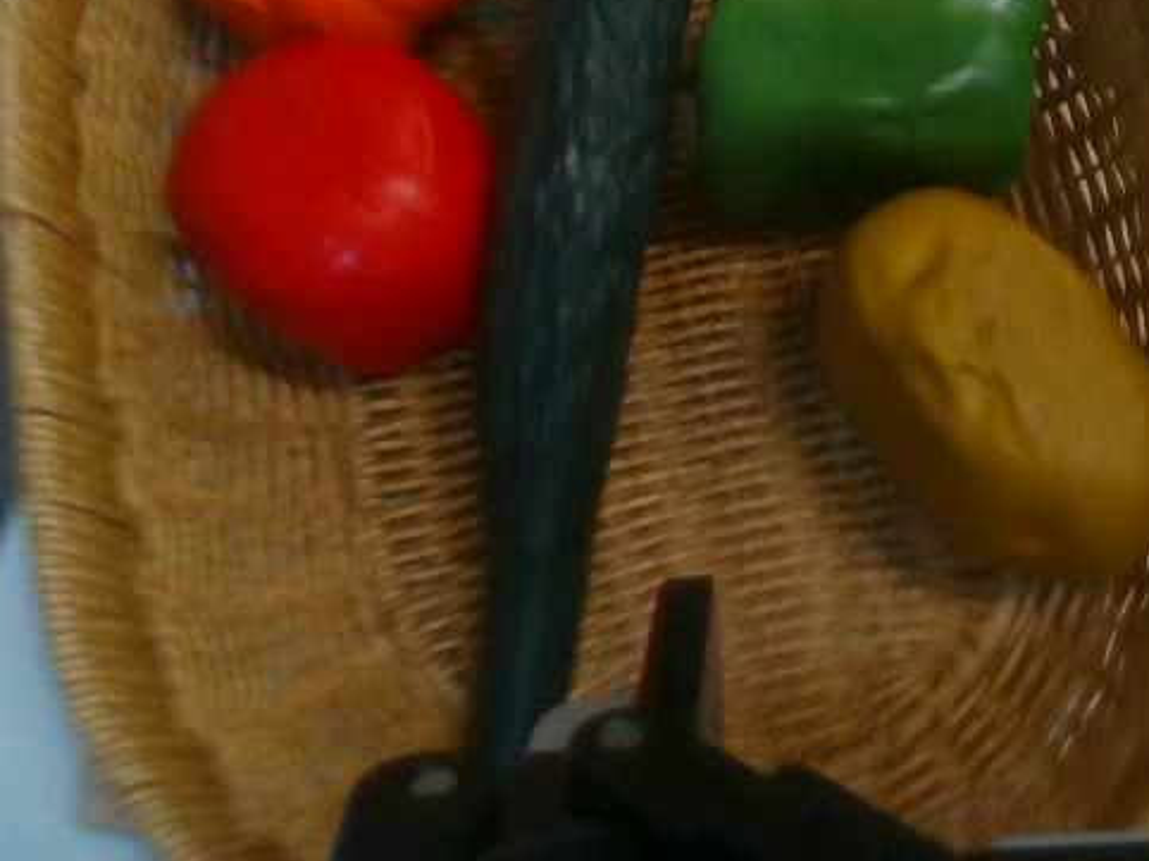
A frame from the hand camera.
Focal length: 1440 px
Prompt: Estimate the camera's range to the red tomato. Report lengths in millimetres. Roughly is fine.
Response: 321

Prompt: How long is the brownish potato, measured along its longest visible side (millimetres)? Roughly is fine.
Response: 93

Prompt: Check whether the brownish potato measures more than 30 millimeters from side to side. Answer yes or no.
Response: yes

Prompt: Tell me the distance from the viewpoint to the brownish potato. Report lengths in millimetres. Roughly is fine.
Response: 296

